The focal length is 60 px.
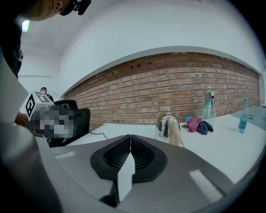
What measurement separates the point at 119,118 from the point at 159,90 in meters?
0.545

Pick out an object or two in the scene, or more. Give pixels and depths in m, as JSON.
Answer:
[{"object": "kettle", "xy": [169, 127], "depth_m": 0.262}]

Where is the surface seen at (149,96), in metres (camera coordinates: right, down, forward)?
(0.172, -0.076, 0.608)

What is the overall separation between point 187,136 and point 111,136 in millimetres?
589

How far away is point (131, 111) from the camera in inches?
27.24

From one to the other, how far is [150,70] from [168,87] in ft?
0.795

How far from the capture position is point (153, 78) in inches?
22.63

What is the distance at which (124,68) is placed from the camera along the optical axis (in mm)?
665

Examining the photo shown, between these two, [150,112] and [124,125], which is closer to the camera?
[150,112]

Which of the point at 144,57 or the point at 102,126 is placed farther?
the point at 102,126

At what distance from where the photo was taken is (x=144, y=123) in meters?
0.655

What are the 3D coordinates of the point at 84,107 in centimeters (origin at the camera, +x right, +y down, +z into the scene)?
(-90.3, 8.3, 102.1)

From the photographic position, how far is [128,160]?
25.7 cm

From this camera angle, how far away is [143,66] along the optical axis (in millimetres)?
594

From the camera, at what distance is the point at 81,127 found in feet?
1.739

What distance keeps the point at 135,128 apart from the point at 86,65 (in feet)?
3.436

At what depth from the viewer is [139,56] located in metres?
0.525

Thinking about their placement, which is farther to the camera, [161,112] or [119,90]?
[119,90]
